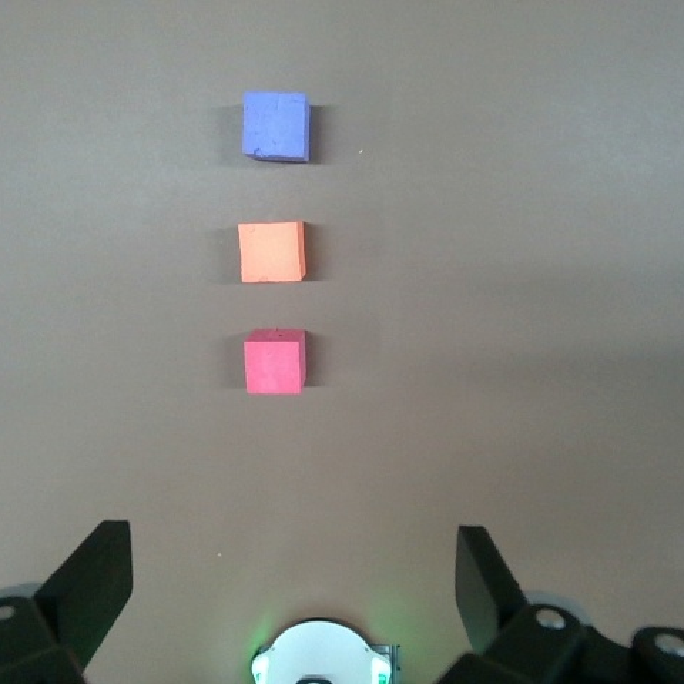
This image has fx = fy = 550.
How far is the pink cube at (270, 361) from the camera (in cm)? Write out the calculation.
True size ≈ 6.5 cm
Opposite edges: (245, 361), (305, 361)
Size in the image = 305 - 245 = 60 px
Depth = focal length · true size / size in the image = 550 · 6.5 / 60 = 59.6 cm
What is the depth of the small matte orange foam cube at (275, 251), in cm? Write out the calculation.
True size ≈ 6.5 cm
Opposite edges: (241, 254), (304, 250)
Size in the image = √((304 - 241)² + (254 - 250)²) = 63 px
Depth = focal length · true size / size in the image = 550 · 6.5 / 63 = 56.7 cm
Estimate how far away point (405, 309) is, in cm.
63.5
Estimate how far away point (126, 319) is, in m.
0.65
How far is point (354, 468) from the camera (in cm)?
68.7
